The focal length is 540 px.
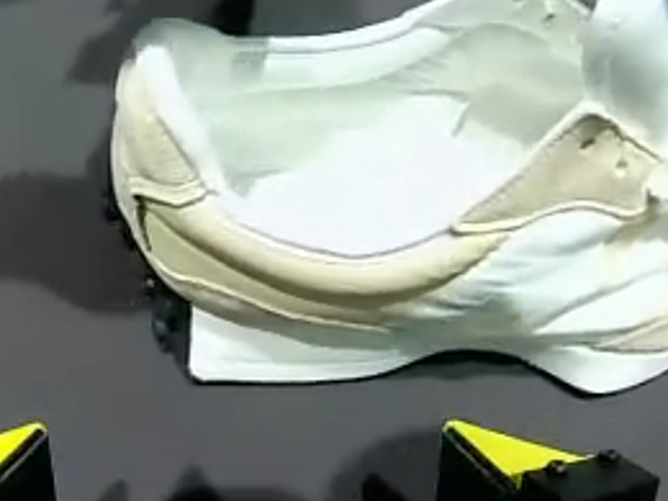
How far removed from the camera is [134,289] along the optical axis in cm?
21.5

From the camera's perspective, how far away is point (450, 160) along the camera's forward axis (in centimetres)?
19.0

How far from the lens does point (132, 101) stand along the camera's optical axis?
0.374 feet

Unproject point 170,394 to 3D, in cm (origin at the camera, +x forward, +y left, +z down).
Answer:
(19.4, 6.0, 5.5)

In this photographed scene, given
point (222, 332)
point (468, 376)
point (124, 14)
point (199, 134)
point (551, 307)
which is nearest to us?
point (199, 134)

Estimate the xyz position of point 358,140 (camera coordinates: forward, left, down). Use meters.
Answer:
(0.171, -0.008, -0.035)

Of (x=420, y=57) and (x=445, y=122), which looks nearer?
(x=420, y=57)

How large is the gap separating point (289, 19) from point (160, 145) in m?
0.221

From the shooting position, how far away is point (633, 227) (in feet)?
0.469

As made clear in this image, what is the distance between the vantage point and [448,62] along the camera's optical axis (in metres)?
0.173

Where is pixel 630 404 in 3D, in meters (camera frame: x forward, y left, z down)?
(0.194, -0.124, 0.062)

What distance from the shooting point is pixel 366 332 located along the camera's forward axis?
0.168m

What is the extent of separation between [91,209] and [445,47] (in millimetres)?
171

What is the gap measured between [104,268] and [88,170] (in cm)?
5.8

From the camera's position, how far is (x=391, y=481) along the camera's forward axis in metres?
0.180

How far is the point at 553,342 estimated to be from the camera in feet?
0.579

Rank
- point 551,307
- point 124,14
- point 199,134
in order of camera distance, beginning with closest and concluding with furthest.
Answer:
point 199,134
point 551,307
point 124,14

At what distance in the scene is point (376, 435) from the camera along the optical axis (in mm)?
189

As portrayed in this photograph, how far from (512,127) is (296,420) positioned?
13.4cm

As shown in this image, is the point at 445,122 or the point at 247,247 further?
the point at 445,122

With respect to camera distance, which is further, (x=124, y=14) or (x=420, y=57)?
(x=124, y=14)

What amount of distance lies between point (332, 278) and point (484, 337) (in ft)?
0.230

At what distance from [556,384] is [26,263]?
23.3 cm
